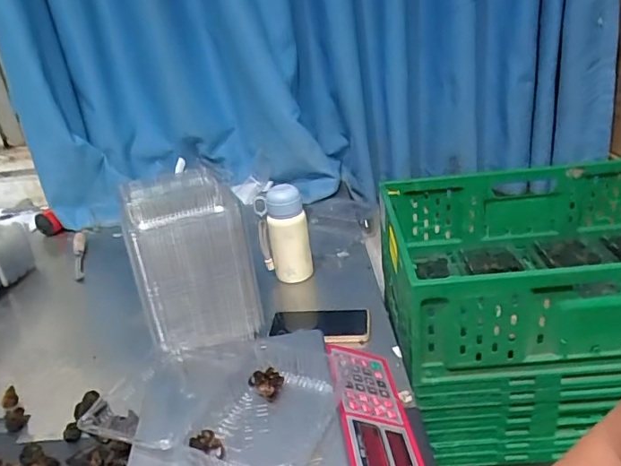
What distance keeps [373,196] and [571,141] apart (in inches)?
20.71

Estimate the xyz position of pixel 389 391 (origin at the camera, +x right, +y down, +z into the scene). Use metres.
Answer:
(0.101, 0.202, 0.662)

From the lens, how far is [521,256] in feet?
3.694

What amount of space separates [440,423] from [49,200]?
51.85 inches

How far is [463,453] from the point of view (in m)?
0.868

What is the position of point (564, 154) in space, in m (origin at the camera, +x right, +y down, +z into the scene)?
(0.657, -0.203, 1.341)

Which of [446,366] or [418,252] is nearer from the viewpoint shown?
[446,366]

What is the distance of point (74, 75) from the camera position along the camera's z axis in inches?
60.40

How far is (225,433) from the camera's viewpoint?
53.9 cm

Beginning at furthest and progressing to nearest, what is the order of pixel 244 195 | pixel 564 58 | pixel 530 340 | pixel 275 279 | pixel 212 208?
pixel 244 195
pixel 564 58
pixel 275 279
pixel 212 208
pixel 530 340

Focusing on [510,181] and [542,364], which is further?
[510,181]

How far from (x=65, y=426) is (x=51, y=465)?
0.245 ft

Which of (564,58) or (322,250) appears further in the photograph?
(564,58)

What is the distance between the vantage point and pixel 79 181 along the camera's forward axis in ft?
4.980

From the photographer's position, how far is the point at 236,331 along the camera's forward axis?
0.820 m

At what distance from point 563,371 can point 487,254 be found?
373 mm

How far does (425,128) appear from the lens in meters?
1.421

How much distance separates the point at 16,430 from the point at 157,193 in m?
0.441

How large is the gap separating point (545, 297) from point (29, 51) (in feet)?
4.559

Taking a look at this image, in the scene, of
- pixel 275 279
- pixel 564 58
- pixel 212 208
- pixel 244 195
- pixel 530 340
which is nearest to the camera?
pixel 530 340

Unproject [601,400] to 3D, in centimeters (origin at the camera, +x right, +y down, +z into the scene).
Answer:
(46.0, 26.4, 81.7)

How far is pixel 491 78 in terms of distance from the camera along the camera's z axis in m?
1.320

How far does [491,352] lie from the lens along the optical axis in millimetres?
768
